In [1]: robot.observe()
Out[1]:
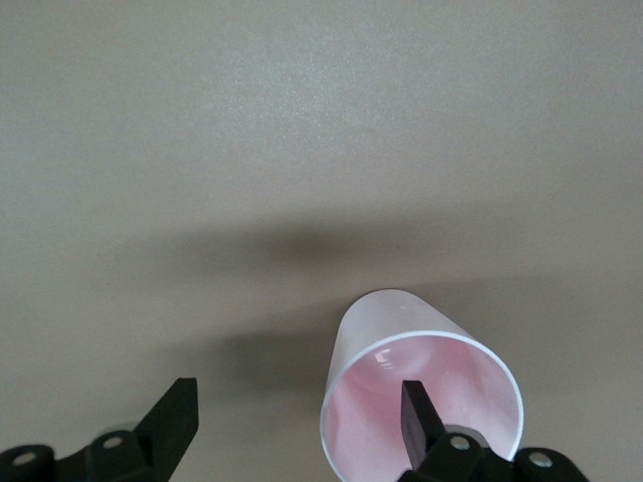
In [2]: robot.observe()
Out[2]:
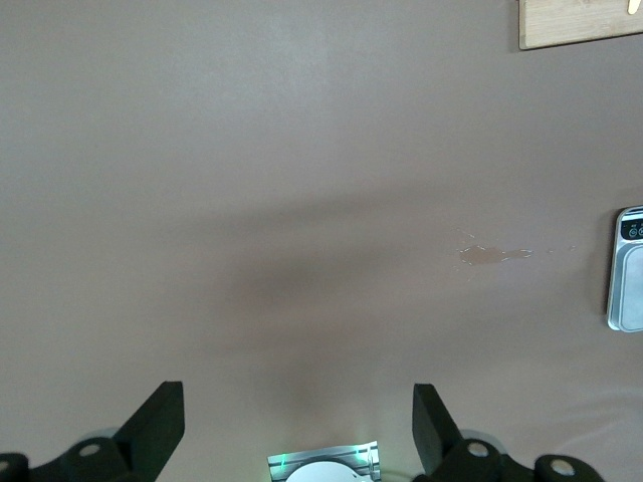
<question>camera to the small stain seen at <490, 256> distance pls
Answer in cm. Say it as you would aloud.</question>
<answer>fifty-nine centimetres</answer>
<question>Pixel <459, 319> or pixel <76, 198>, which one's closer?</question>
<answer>pixel <76, 198></answer>
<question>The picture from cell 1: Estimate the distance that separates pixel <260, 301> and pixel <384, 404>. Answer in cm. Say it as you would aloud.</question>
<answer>nine centimetres</answer>
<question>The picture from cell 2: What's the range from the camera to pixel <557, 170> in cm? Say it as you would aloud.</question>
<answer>fifty-six centimetres</answer>
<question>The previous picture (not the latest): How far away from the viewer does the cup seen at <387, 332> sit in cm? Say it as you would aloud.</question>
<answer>fifteen centimetres</answer>
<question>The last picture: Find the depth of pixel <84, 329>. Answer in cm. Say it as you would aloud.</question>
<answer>fifty-nine centimetres</answer>
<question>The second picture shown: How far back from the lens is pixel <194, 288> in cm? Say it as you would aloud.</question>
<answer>fifty-eight centimetres</answer>
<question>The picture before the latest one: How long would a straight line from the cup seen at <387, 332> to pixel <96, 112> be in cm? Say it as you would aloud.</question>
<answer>eighteen centimetres</answer>
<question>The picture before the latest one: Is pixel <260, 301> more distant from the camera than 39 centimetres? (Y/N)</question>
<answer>N</answer>
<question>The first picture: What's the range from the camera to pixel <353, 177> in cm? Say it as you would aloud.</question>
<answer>twenty centimetres</answer>
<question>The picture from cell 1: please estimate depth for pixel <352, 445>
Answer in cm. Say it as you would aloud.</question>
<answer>seventeen centimetres</answer>
